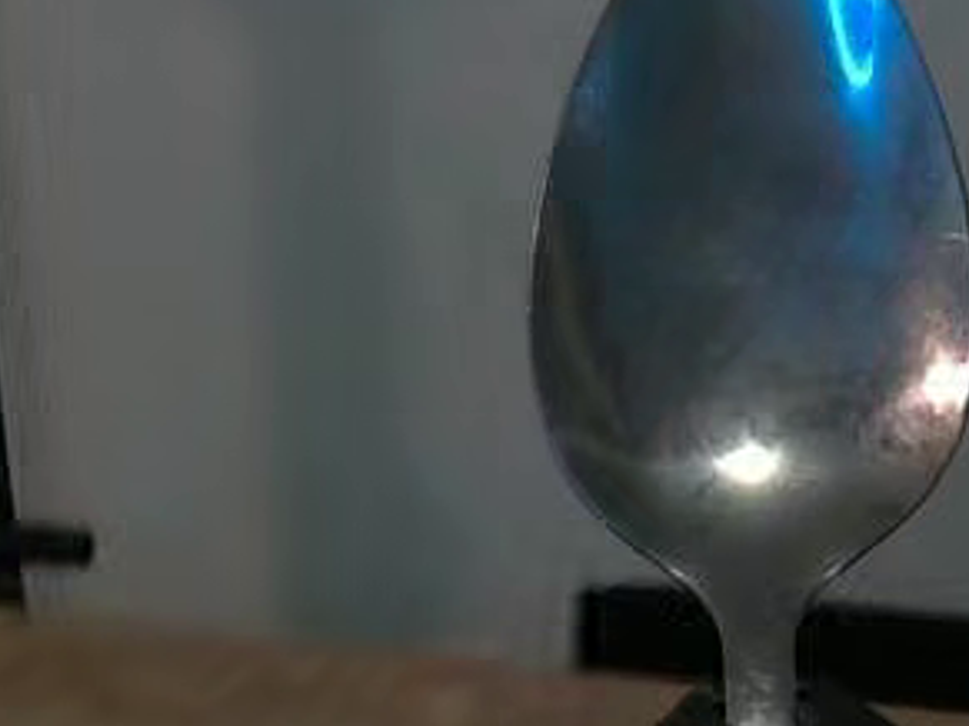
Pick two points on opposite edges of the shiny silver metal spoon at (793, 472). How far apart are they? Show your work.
Physical span ≈ 3.2 cm
Edges: (567, 472), (940, 472)
Span in the image = 940 − 567 = 373 px
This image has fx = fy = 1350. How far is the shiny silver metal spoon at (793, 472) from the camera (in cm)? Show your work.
Distance = focal length × physical span ÷ span in the image = 1350 × 3.2 ÷ 373 = 11.6 cm
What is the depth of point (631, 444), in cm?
11.6
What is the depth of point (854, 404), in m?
0.114
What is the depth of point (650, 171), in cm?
11.9
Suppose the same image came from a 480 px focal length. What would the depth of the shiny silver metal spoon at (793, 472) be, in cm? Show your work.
Distance = focal length × physical span ÷ span in the image = 480 × 3.2 ÷ 373 = 4.1 cm
